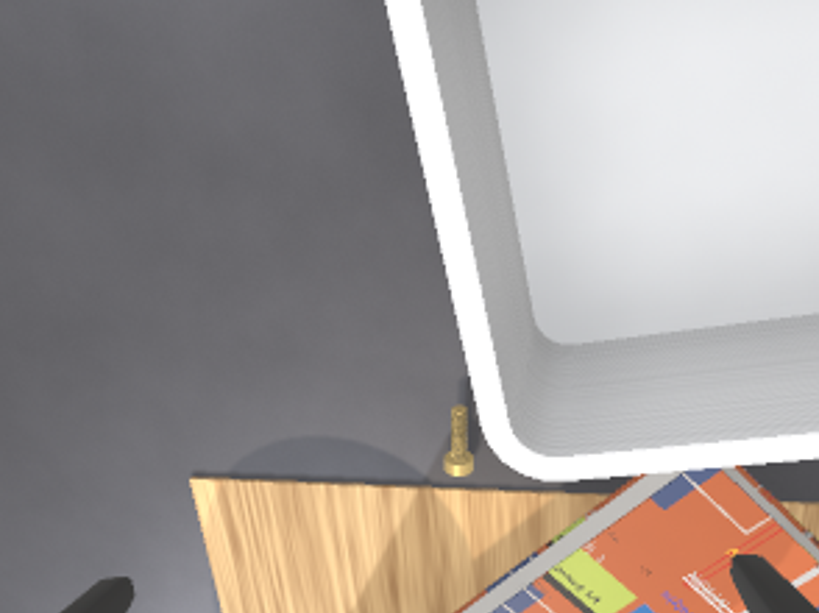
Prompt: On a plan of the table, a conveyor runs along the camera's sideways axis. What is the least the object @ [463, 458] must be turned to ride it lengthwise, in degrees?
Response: 89

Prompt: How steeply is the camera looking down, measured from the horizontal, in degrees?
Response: 65

